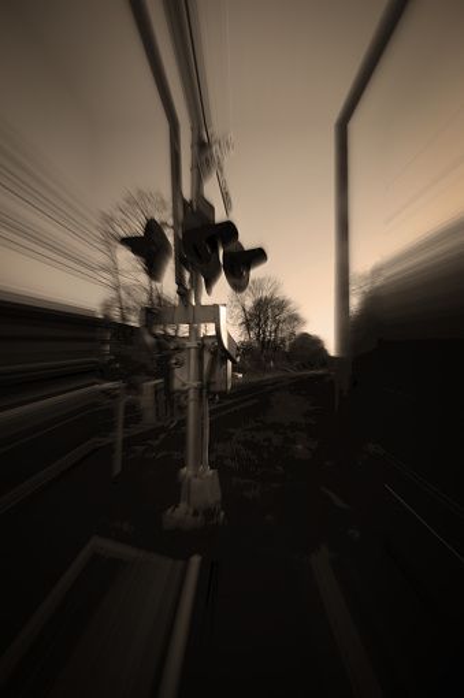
nearer the camera, pixel x=148, y=240 or the concrete base seen at x=196, y=502:
pixel x=148, y=240
nearer the camera, pixel x=174, y=378 or pixel x=461, y=467:
pixel x=461, y=467
the metal pole seen at x=195, y=338 depth (from camera) (feet):
8
depth reading for pixel x=188, y=524 (feet):
8
estimated 3D distance, the concrete base seen at x=196, y=502 to the metal pole seen at x=195, y=338 (feet):
4
real distance pixel x=188, y=524 to pixel x=461, y=467 (feet):
6
